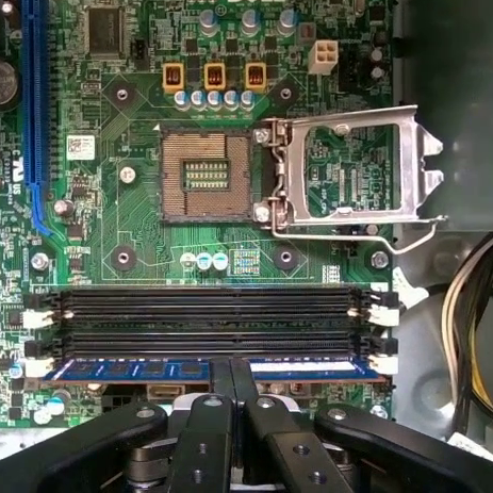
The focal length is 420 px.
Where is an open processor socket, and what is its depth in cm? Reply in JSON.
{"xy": [206, 174], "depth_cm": 19.3}
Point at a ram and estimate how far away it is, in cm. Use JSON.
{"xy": [135, 371], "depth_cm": 17.9}
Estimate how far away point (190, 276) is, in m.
0.195
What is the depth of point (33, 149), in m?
0.187
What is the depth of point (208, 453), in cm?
8.6
